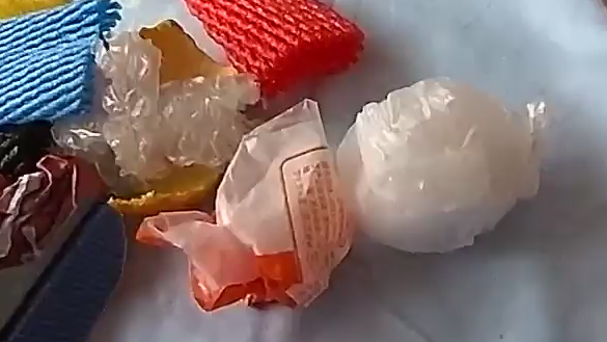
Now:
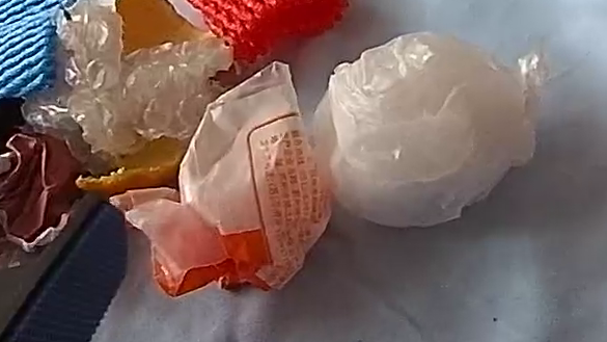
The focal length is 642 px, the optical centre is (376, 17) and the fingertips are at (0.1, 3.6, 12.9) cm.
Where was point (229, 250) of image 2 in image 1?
[262, 269]
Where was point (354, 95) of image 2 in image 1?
[382, 132]
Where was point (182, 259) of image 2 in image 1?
[220, 276]
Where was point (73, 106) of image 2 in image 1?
[107, 131]
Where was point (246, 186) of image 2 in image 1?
[279, 211]
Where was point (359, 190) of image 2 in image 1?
[384, 218]
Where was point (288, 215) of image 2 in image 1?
[318, 239]
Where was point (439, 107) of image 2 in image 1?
[459, 145]
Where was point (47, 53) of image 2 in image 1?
[84, 80]
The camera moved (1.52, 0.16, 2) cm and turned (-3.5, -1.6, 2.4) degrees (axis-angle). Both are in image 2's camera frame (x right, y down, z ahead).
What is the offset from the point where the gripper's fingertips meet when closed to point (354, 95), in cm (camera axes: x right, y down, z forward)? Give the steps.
In image 1: (382, 132)
Lens distortion: small
Corrected for the turn = (382, 132) rotated by (3.5, 1.6, -2.4) degrees = (404, 91)
Shift in x = 404 - 354 = 50 px
Pixels from centre = 404 - 376 = 28 px
Depth = (focal length · move right - pixels from centre · move ahead) / shift = (642 · 1.52 - 28 · 2) / 50 = (975.84 - 56) / 50 = 919.84 / 50 = 18.4 cm
Right of the camera = (x - centre x) · depth / focal length = (354 - 376) · 18.4 / 642 = -0.6 cm
Down from the camera = (y - centre y) · depth / focal length = (95 - 17) · 18.4 / 642 = 2.2 cm
Offset = (right, down, depth) - fingertips = (-0.6, 2.2, 18.4) - (0.1, 3.6, 12.9) = (-0.7, -1.4, 5.5) cm
Would the fingertips close on that exact spot? no
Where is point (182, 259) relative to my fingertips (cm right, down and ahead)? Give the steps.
In image 1: (220, 276)
Lens distortion: too large to triangulate
Depth ≈ 16.5 cm
Right of the camera ≈ -5.4 cm
Down from the camera ≈ 6.8 cm
Offset = (right, down, depth) - fingertips = (-5.4, 6.8, 16.5) - (0.1, 3.6, 12.9) = (-5.5, 3.2, 3.6) cm
Would the fingertips close on that exact spot? no
